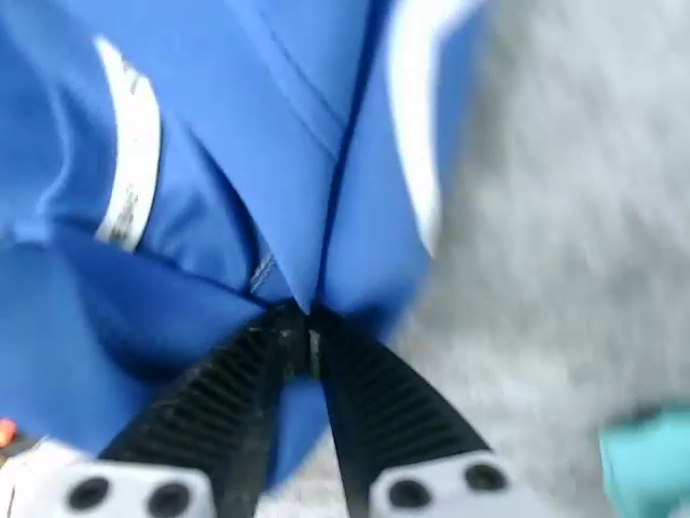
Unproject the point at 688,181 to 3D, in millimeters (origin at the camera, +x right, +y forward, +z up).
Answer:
(68, 95, 14)

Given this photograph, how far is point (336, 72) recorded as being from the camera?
0.095 meters

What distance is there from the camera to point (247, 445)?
0.088m

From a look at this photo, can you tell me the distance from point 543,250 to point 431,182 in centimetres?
3.4

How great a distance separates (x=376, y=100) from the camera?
0.307ft

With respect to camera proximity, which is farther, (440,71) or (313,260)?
(313,260)

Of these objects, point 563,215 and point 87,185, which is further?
point 87,185

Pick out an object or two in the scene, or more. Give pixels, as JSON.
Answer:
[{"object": "blue shirt", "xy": [217, 162]}]

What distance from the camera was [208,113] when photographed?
0.362 feet

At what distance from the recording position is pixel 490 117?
0.096 m

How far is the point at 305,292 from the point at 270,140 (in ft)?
0.136

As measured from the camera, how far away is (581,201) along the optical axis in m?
0.104

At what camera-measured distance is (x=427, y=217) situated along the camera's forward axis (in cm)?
11.0

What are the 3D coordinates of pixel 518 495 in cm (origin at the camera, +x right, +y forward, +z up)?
(2.7, 7.4, -3.7)

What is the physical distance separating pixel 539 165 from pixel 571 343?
0.060 meters

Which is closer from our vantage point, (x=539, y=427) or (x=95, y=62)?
(x=95, y=62)

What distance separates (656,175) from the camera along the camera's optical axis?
0.096 meters

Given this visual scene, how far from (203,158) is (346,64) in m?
0.045
